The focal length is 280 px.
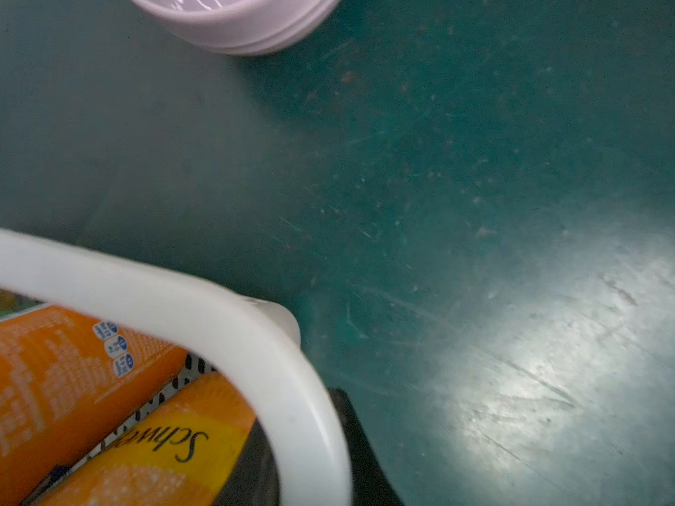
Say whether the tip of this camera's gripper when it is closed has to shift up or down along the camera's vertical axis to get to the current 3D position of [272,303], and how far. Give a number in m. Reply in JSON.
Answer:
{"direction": "up", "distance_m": 0.021}

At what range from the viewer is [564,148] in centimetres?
13.5

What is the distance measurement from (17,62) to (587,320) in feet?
1.200

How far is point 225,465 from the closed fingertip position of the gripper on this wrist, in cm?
3.0

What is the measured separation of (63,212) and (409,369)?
242mm

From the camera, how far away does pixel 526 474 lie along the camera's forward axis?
15.0 cm

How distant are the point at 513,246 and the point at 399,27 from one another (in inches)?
4.39

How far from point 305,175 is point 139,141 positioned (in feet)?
0.357

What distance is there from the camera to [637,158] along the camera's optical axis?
0.434ft

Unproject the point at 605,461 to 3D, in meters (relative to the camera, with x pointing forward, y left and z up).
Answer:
(0.145, -0.120, -0.088)

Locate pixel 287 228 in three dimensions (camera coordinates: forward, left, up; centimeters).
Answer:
(15.5, 2.9, 1.3)

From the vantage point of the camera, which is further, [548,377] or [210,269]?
[210,269]

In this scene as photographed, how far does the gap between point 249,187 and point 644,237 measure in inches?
7.22

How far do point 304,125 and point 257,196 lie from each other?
0.145 feet

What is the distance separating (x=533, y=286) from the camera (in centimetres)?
14.2

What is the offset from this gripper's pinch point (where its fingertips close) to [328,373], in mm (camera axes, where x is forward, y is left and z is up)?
(64, -4, -15)

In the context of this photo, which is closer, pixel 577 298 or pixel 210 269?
pixel 577 298

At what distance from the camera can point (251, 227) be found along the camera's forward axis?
0.158 m

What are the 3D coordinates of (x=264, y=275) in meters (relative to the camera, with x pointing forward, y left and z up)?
(0.160, 0.043, -0.012)

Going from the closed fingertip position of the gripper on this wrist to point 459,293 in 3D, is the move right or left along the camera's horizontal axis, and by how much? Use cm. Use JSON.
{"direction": "right", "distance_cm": 6.9}

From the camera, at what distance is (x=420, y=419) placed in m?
0.156

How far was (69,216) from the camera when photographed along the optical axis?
176 millimetres

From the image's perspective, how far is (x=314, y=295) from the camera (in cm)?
15.7

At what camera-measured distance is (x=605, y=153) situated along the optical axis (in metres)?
0.133
